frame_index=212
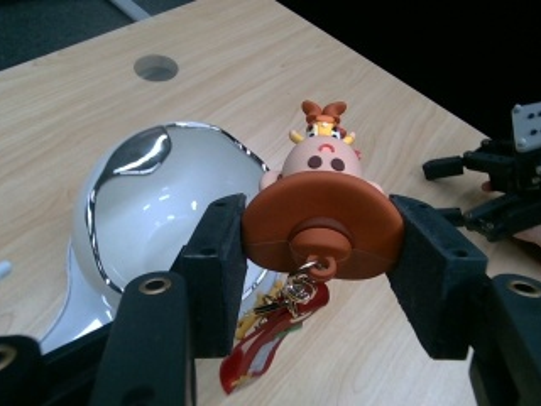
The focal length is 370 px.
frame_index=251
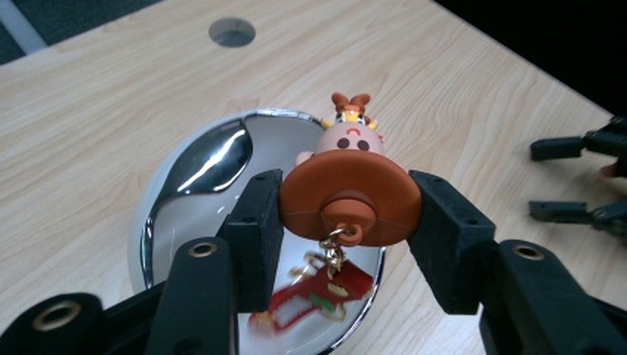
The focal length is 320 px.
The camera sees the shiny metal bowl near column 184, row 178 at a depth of 13 cm.
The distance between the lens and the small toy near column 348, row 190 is 9 cm.
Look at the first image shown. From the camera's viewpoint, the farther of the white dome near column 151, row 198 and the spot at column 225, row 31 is the spot at column 225, row 31.
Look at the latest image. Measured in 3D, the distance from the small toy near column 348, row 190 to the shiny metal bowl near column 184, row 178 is 8 cm.
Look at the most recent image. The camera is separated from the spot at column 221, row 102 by 30 cm.
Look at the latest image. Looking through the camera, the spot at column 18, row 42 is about 105 cm away.
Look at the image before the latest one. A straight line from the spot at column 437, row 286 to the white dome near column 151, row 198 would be 24 cm long.
